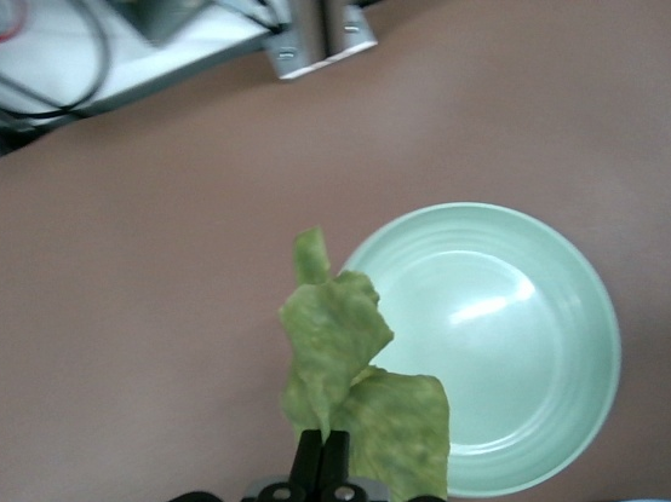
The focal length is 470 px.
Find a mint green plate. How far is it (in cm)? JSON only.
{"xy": [497, 309], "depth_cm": 33.3}
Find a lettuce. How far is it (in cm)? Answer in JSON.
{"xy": [394, 414], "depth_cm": 15.5}
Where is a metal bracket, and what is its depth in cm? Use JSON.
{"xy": [330, 30], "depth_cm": 34.9}
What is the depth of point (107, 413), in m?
0.337
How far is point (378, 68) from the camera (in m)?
0.380
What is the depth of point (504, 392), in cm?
32.2
